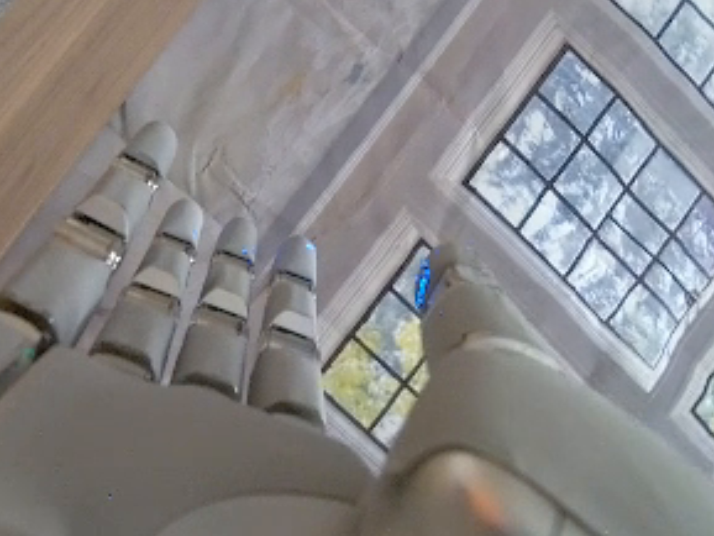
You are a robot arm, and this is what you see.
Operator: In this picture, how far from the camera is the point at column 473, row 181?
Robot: approximately 566mm
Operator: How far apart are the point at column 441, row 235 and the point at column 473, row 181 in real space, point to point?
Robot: approximately 59mm
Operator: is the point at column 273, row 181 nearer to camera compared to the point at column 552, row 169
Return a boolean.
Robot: true
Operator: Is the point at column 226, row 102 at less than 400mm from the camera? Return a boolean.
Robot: false
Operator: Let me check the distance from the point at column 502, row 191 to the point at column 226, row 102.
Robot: approximately 280mm
